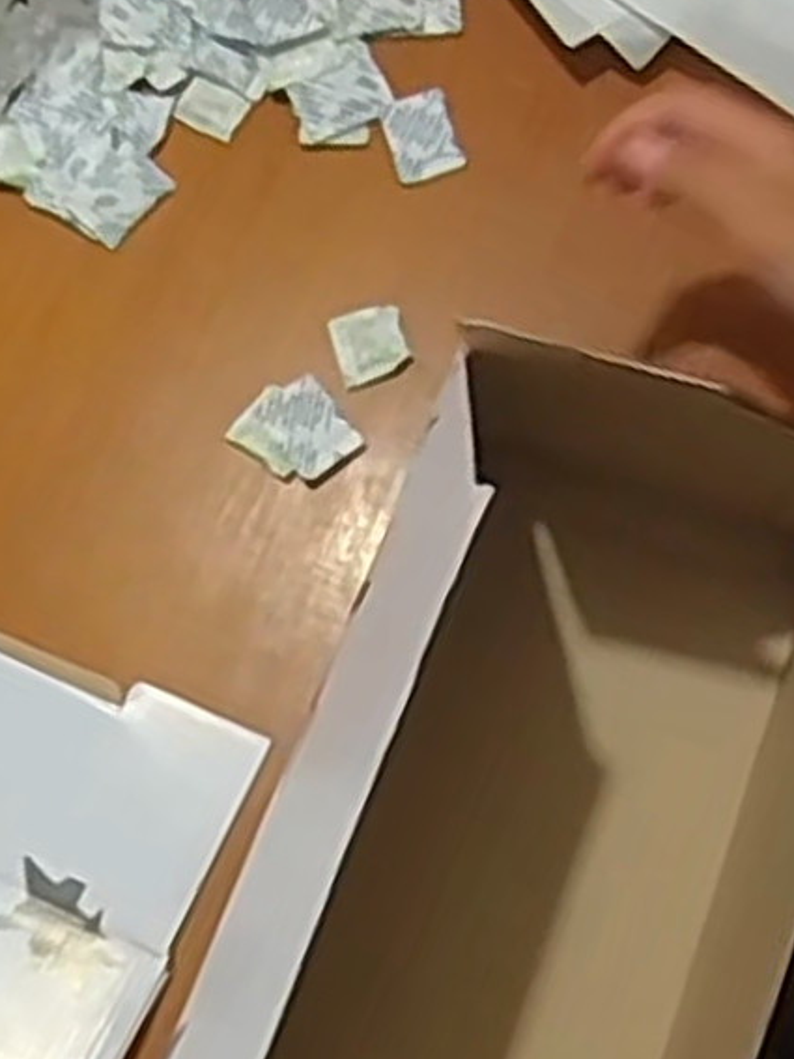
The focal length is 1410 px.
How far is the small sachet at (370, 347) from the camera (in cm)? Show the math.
Endpoints: (359, 308), (381, 381)
True size ~ 3.2 cm
Size in pixels = sqrt((381 - 359)**2 + (381 - 308)**2) = 76 px
Depth = focal length * true size / size in pixels = 1410 * 3.2 / 76 = 59.4 cm
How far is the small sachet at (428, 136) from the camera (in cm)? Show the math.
Endpoints: (407, 96), (435, 180)
True size ~ 3.9 cm
Size in pixels = sqrt((435 - 407)**2 + (180 - 96)**2) = 89 px
Depth = focal length * true size / size in pixels = 1410 * 3.9 / 89 = 61.8 cm
